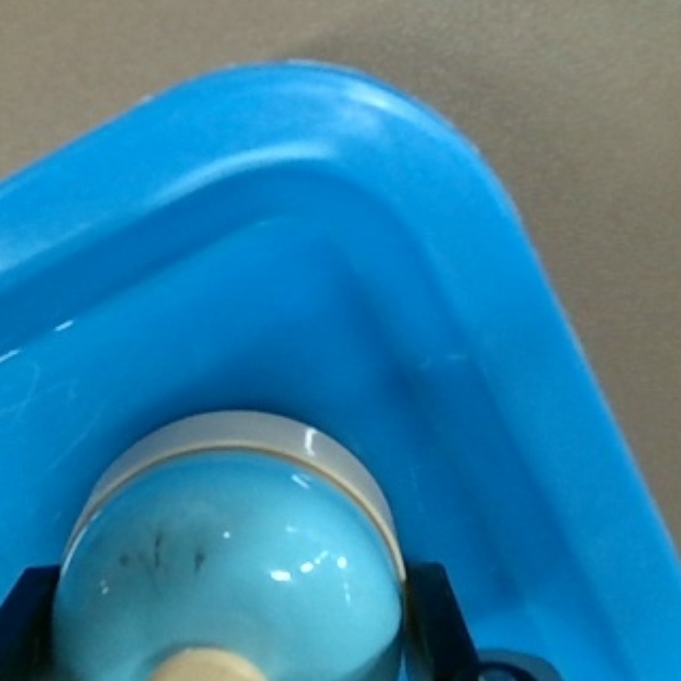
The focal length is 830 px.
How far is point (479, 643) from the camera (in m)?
0.162
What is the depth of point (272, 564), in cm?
12.4
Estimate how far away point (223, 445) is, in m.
0.139
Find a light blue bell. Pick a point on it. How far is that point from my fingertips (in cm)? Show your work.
Where the fingertips would meet: at (232, 598), depth ≈ 16.4 cm
Light blue bell: at (227, 620), depth ≈ 12.0 cm
Forward = object depth − fingertip depth = 12.0 − 16.4 = -4.4 cm
Right of the fingertips ≈ 0.2 cm
Down from the fingertips ≈ -1.3 cm
Total distance = √(forward² + right² + down²) = √((-4.4)² + 0.2² + (-1.3)²) = 4.6 cm
